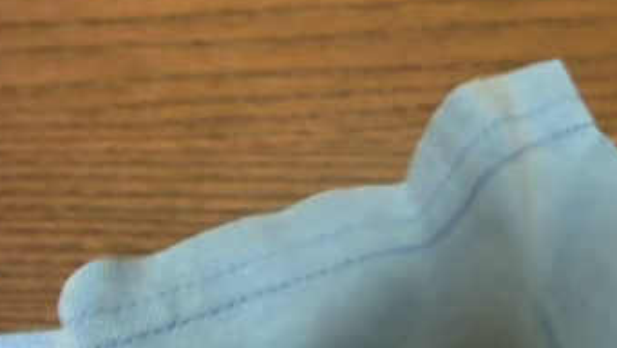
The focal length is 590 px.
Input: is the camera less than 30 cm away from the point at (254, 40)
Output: yes
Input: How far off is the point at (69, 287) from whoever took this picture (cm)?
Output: Depth: 11.6 cm.
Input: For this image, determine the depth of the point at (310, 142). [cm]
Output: Approximately 12.4 cm.
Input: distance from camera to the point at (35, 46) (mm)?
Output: Estimated at 142 mm.
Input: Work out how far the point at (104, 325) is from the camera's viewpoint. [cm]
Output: About 11.3 cm from the camera.
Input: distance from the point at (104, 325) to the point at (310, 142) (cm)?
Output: They're about 5.2 cm apart.
